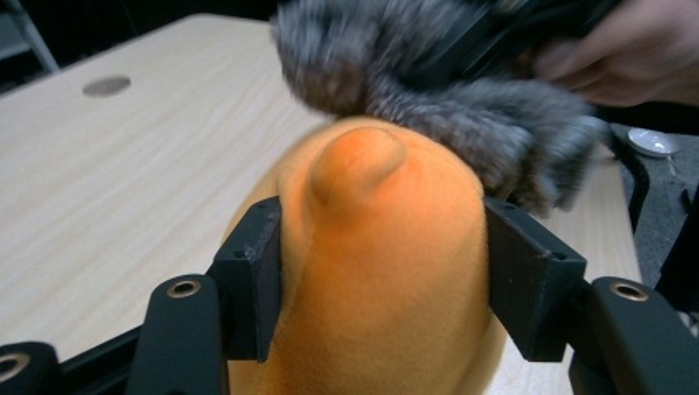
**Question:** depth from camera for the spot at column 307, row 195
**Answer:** Depth: 8.9 cm.

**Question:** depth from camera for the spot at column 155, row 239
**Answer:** Depth: 24.0 cm.

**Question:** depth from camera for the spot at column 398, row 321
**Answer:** Depth: 7.7 cm.

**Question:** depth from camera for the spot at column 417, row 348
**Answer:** Depth: 7.7 cm.

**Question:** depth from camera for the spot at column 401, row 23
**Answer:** Depth: 10.8 cm.

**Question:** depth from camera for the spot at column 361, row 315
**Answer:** Depth: 7.8 cm.

